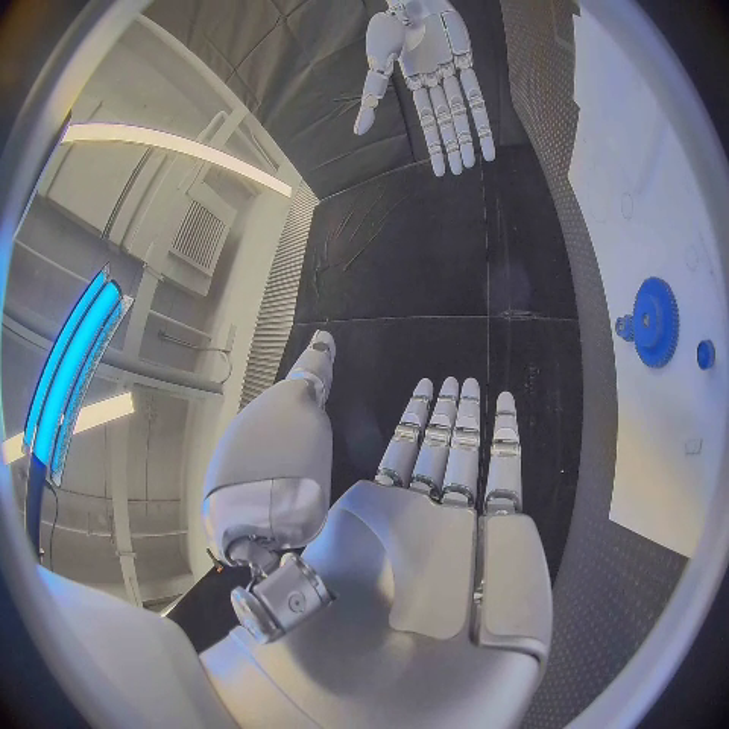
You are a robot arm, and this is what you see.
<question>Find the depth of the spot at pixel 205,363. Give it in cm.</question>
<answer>Approximately 149.2 cm.</answer>
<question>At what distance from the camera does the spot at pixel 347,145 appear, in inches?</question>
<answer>Approximately 36.1 in.</answer>
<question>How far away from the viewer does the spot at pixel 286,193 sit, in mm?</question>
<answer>Approximately 1451 mm.</answer>
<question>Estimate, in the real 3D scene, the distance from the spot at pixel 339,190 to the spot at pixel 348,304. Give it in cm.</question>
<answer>Approximately 80.0 cm.</answer>
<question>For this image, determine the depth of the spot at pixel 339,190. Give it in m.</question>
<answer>Approximately 1.222 m.</answer>
